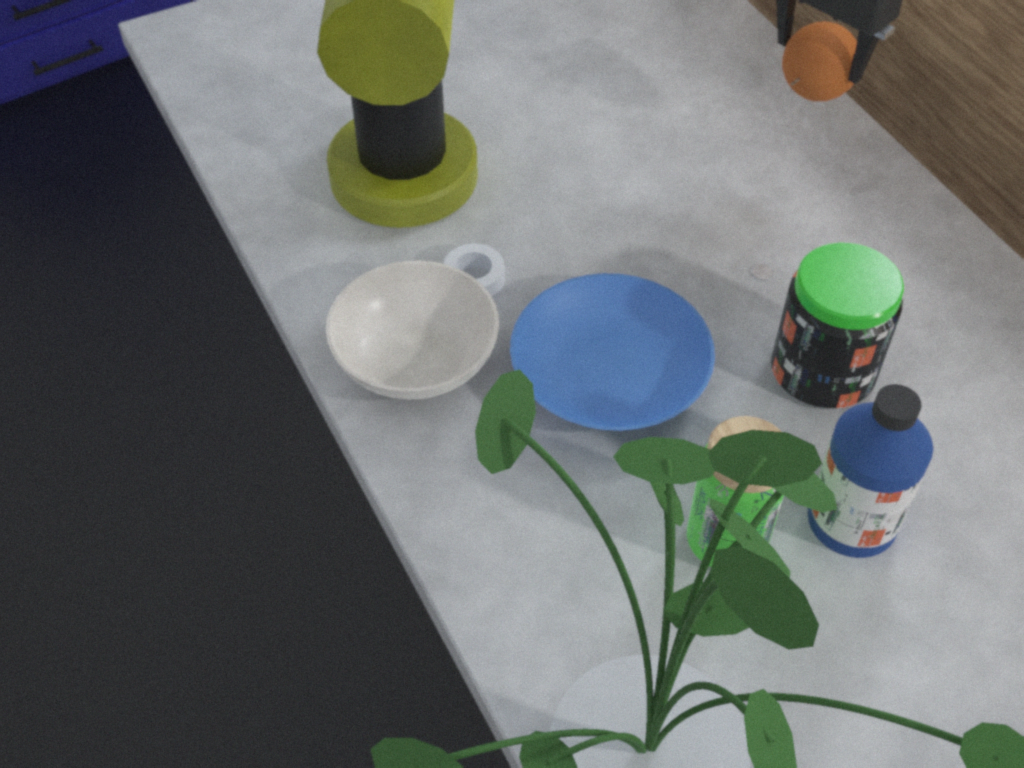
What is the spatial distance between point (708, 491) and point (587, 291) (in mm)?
267

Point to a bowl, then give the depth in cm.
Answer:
(412, 329), 107.3 cm

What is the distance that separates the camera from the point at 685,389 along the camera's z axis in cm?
101.8

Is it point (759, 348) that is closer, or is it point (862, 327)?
point (862, 327)

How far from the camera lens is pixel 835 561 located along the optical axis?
3.076 feet

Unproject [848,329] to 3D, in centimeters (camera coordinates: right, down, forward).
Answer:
(25.2, -4.1, 95.0)

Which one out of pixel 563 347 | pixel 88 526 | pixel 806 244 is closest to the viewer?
pixel 563 347

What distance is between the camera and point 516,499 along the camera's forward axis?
38.24 inches

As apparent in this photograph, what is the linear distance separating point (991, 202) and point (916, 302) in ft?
0.808

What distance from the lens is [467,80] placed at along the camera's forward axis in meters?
1.284

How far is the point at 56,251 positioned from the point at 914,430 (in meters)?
1.616

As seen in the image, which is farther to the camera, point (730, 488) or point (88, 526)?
point (88, 526)

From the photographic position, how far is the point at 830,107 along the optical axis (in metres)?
1.258

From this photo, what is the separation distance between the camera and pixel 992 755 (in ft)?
1.883

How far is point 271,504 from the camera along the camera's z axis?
70.00 inches

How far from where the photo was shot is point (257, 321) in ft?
6.526

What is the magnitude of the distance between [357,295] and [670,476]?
500mm

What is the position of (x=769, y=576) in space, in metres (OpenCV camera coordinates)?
(0.101, 0.075, 0.497)
